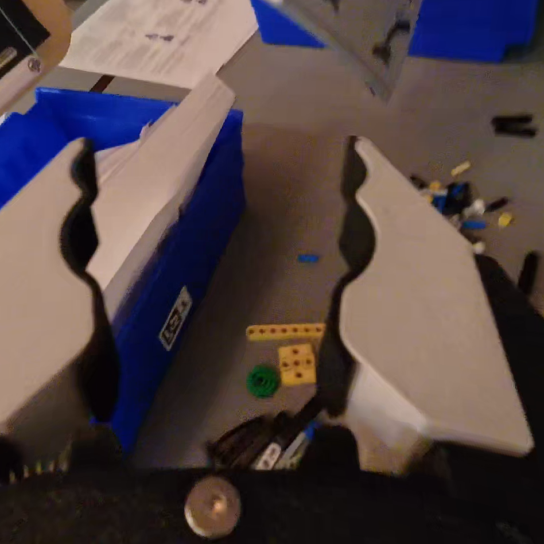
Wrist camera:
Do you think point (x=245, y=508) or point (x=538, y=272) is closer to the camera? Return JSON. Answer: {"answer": "point (x=245, y=508)"}
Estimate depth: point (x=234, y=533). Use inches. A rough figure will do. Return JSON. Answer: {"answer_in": 2}
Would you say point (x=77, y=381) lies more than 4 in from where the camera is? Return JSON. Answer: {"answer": false}
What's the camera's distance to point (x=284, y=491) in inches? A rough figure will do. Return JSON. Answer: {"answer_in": 2}
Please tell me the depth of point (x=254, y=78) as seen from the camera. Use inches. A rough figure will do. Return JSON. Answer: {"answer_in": 20}
